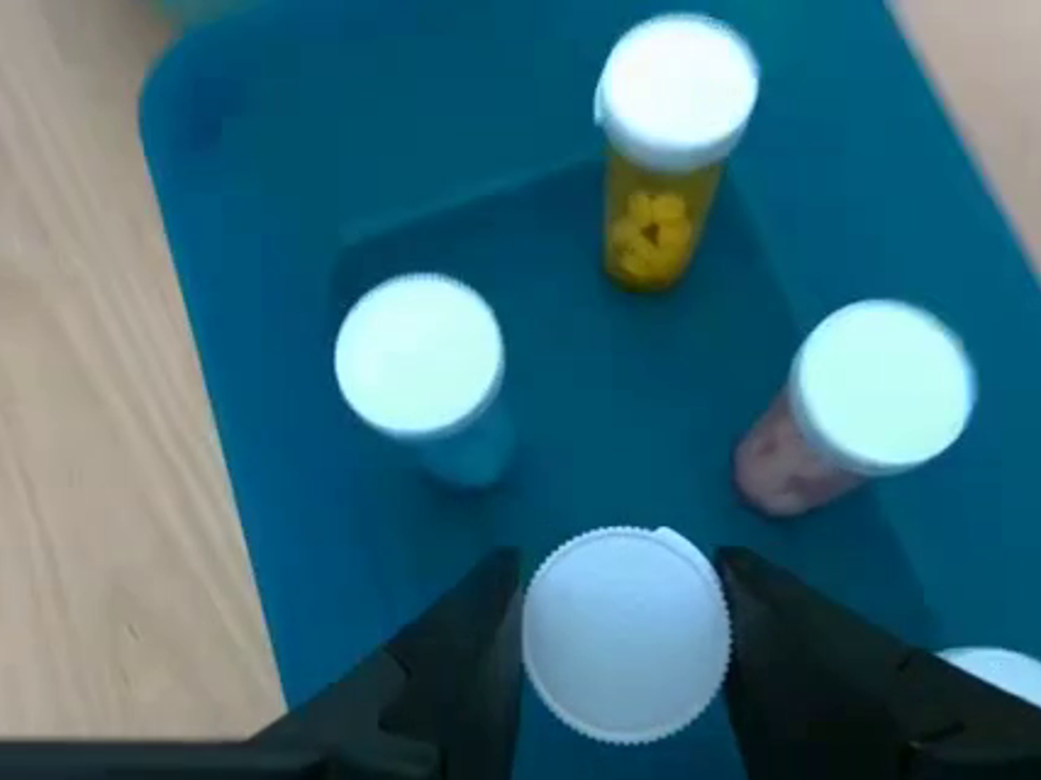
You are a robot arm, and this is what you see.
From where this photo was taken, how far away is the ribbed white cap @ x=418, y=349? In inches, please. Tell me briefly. Maybe 4.8 inches.
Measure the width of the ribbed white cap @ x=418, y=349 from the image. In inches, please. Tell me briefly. About 1.0 inches across.
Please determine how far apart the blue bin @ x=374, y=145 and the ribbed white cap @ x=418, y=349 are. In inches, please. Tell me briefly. Roughly 2.8 inches.
